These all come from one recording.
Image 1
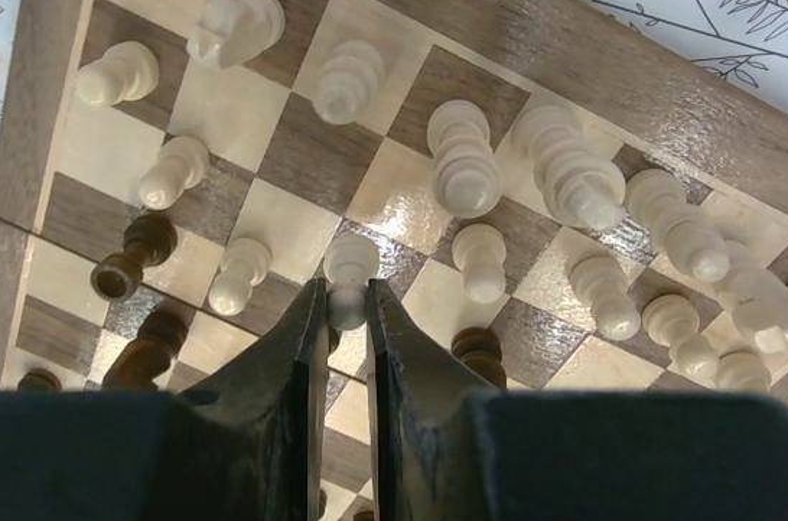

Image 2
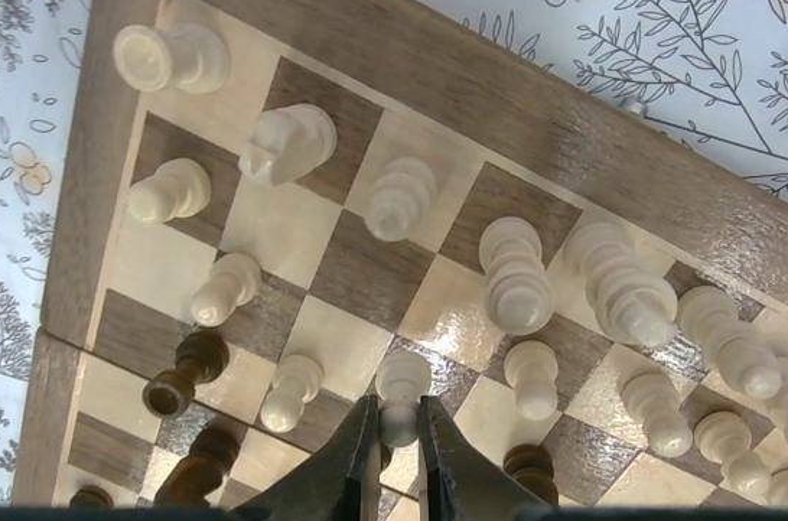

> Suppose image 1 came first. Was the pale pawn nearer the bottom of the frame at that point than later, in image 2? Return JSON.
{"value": "no"}
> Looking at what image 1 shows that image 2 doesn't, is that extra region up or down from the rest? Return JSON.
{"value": "down"}
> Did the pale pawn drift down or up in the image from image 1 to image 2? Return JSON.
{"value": "down"}
